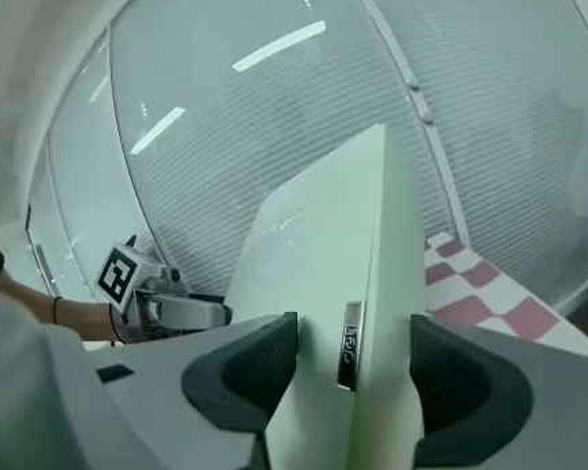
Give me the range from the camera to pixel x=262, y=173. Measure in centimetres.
64.6
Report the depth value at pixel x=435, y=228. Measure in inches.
21.2
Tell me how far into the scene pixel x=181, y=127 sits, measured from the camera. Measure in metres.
0.685
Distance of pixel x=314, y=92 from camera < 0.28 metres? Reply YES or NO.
NO
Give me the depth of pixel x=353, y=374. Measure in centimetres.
8.7
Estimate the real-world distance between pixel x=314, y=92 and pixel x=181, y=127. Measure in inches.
19.6
